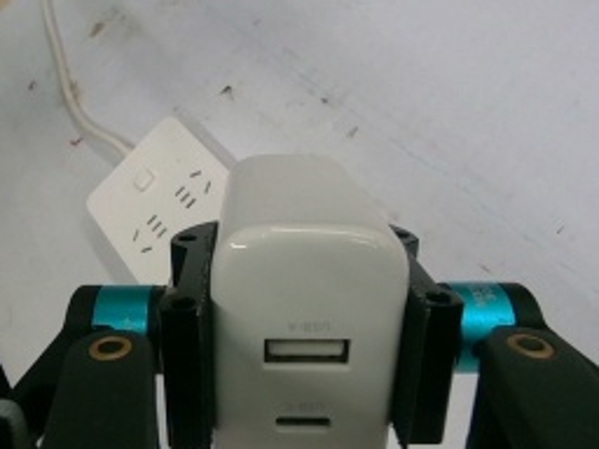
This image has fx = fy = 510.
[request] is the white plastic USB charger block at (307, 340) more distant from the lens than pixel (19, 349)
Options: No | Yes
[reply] No
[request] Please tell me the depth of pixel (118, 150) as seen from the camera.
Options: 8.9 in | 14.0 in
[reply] 14.0 in
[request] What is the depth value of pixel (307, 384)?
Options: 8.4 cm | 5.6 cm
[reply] 8.4 cm
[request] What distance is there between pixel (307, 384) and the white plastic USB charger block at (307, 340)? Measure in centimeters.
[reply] 0.8 cm
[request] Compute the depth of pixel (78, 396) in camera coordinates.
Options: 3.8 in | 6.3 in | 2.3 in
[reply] 2.3 in
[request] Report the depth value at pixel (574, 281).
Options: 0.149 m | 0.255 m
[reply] 0.255 m
